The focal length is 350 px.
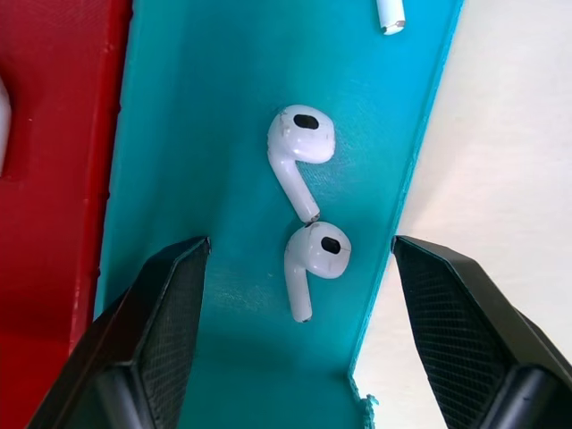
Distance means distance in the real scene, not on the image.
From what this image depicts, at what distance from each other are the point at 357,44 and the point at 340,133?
2.7cm

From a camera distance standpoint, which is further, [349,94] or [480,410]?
[349,94]

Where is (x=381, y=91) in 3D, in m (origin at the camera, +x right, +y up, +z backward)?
(0.031, 0.037, -0.107)

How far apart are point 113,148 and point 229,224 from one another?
0.151 feet

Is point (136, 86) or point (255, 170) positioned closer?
point (136, 86)

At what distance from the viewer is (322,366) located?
12.3cm

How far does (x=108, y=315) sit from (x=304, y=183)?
6.4 cm

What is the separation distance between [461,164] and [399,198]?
3.0 centimetres

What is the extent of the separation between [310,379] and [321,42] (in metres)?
0.109

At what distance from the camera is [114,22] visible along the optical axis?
0.221 ft

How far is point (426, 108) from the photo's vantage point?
4.32 inches

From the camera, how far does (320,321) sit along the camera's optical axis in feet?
0.396

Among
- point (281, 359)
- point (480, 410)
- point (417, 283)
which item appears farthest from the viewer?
point (281, 359)

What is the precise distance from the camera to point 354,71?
0.349 ft

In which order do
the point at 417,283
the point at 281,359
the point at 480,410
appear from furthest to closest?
1. the point at 281,359
2. the point at 417,283
3. the point at 480,410

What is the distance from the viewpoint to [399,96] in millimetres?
108

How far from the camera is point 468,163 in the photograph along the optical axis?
4.87 inches

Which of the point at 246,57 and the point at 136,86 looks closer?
the point at 136,86

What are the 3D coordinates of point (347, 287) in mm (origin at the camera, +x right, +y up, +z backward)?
(22, -25, -119)

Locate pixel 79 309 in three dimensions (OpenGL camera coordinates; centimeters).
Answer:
(-4.3, -2.0, -7.4)

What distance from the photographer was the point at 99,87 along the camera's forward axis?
0.066m

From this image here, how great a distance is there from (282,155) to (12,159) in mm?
86

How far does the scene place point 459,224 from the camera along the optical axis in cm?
12.8
